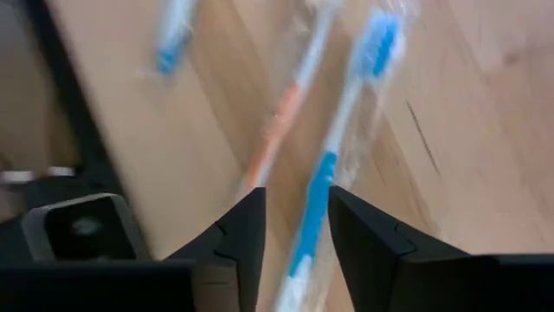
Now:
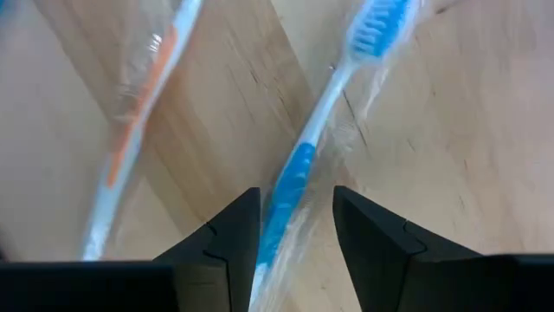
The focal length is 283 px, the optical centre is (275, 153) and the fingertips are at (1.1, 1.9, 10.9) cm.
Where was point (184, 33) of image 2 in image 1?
[303, 85]
